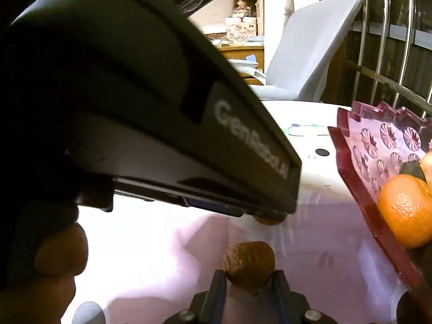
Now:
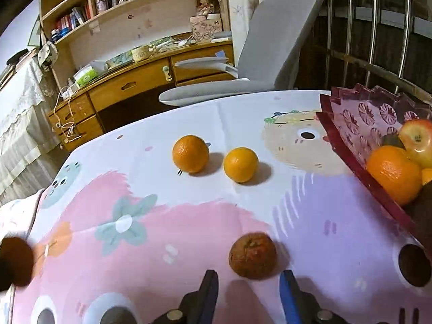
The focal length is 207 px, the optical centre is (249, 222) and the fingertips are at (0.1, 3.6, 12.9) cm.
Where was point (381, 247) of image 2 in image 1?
[380, 290]
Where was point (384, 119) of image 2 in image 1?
[407, 144]
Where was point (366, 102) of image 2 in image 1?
[390, 123]
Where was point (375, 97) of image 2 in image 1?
[400, 119]
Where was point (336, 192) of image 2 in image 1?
[341, 220]
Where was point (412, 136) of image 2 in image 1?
out of view
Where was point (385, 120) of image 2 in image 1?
[407, 145]
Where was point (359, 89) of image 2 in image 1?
[383, 108]
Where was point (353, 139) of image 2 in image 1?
[369, 162]
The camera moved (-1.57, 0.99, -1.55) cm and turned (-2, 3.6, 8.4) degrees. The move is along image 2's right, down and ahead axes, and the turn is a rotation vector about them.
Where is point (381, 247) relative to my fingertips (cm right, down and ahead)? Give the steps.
Same point in image 1: (380, 290)
Lens distortion: too large to triangulate
Depth ≈ 14.4 cm
Right of the camera ≈ 10.8 cm
Down from the camera ≈ 2.0 cm
Offset = (right, down, depth) - fingertips = (10.8, 2.0, 14.4) - (0.1, 3.6, 12.9) = (10.7, -1.6, 1.5) cm
Would closing now pinch that exact spot? no
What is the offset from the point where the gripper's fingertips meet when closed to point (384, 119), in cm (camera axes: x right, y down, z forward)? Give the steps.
Same point in image 1: (407, 144)
Lens distortion: too large to triangulate
Depth ≈ 19.3 cm
Right of the camera ≈ 16.8 cm
Down from the camera ≈ -12.7 cm
Offset = (right, down, depth) - fingertips = (16.8, -12.7, 19.3) - (0.1, 3.6, 12.9) = (16.7, -16.3, 6.4) cm
Would closing now pinch that exact spot? no
